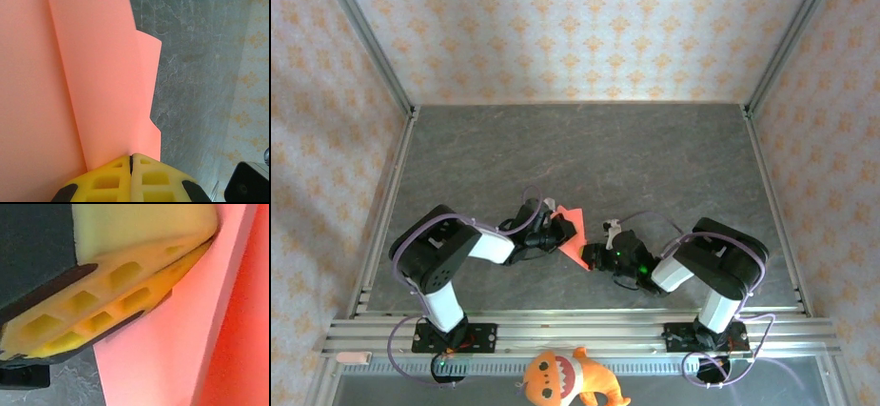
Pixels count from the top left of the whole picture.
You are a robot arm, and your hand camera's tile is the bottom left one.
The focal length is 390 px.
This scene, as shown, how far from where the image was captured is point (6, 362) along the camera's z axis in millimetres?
107

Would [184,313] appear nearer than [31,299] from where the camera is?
No

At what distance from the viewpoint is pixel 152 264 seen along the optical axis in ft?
0.315

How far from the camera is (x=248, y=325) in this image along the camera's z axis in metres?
0.095

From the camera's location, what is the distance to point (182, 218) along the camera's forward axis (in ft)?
0.304

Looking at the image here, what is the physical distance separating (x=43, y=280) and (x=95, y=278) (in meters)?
0.012

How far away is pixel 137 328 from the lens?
0.132 m

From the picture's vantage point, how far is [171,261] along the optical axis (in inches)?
3.93

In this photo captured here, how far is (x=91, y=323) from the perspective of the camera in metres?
0.113

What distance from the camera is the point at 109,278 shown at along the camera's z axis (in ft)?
0.310

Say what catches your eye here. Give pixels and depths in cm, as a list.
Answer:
- sheet (232, 213): 9.7 cm

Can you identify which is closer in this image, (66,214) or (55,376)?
(66,214)

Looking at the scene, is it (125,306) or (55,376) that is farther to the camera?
(55,376)

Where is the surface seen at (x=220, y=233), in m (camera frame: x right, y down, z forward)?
(0.023, -0.019, 0.100)

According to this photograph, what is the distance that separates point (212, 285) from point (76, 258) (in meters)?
0.037

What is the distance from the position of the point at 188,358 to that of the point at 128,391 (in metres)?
0.035

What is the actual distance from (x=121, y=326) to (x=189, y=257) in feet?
0.117

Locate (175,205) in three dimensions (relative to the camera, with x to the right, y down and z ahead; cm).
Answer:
(1.0, -2.4, 9.3)
